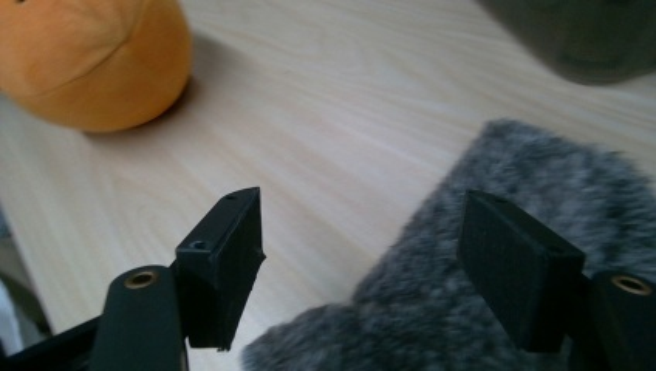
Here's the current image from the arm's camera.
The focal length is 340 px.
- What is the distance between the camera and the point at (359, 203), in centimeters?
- Around 17.4 centimeters
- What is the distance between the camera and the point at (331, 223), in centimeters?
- Around 17.1 centimeters
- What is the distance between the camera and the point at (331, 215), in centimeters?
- Around 17.4 centimeters
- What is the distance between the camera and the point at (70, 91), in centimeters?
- Around 18.4 centimeters
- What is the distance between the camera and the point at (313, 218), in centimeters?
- Around 17.5 centimeters
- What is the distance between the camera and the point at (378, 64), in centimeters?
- Around 23.0 centimeters
